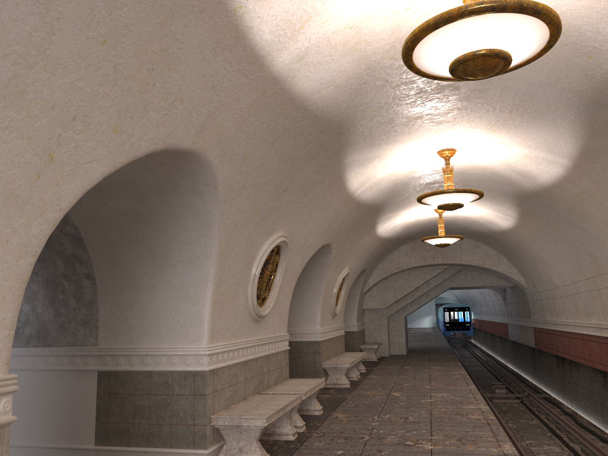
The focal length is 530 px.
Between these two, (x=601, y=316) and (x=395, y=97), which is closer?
(x=395, y=97)

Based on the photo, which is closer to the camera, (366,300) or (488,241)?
(488,241)

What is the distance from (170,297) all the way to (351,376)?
7.55 meters

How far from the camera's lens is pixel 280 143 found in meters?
5.43

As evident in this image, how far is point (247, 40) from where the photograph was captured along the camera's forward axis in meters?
3.77

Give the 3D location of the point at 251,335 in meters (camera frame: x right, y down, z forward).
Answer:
(-0.69, 1.42, 6.92)

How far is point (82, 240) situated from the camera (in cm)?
569

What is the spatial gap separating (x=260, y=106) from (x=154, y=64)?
4.69 feet

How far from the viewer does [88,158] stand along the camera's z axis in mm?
3231

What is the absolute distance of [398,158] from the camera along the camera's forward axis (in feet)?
26.8

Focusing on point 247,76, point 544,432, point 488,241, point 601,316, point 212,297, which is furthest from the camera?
point 488,241

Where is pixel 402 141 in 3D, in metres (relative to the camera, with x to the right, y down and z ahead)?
(1.39, -1.23, 7.44)

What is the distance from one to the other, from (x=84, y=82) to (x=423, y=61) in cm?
217

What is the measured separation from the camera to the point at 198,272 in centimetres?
558

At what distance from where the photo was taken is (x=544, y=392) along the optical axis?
16186mm

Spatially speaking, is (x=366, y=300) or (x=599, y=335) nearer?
(x=599, y=335)

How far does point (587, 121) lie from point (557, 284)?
26.3 feet

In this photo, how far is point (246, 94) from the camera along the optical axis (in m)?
4.30

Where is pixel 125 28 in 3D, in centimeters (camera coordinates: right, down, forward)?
(-99, -111, 292)

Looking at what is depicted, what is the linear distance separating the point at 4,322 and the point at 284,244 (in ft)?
15.4

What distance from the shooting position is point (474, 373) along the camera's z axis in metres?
22.7

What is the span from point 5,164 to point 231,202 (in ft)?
9.08

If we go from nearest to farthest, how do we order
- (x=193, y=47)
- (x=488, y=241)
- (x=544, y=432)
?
(x=193, y=47)
(x=544, y=432)
(x=488, y=241)
